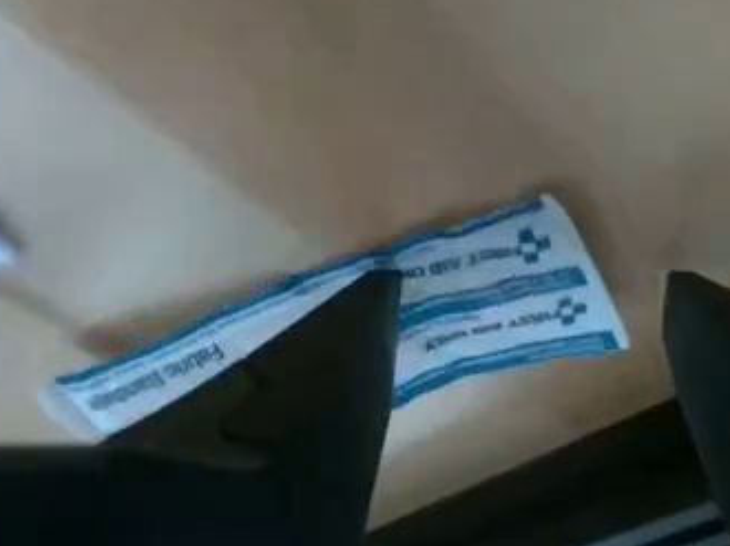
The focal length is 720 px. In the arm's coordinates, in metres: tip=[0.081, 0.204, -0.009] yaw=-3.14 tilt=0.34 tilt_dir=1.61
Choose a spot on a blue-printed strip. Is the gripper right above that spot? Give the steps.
Blue-printed strip: at (463, 295)
Spot straight below the gripper: (533, 297)
Offset right in the picture ≈ -0.011 m
Offset up in the picture ≈ 0.006 m
Picture right, in the arm's axes = (cos(yaw), sin(yaw)) = (cos(-3.14), sin(-3.14)) = (-1.000, -0.002)
Picture up, in the arm's axes = (-sin(yaw), cos(yaw)) = (0.002, -1.000)
Move = offset right * picture right + offset up * picture up = -0.011 * (-1.000, -0.002) + 0.006 * (0.002, -1.000) = (0.011, -0.006) m
Target = tip + move = (0.081, 0.204) + (0.011, -0.006) = (0.092, 0.198) m
Length of the move = sqrt(0.011^2 + (-0.006)^2) = 0.013 m
Lined up (within 0.02 m)? 0.013 < 0.02, so yes
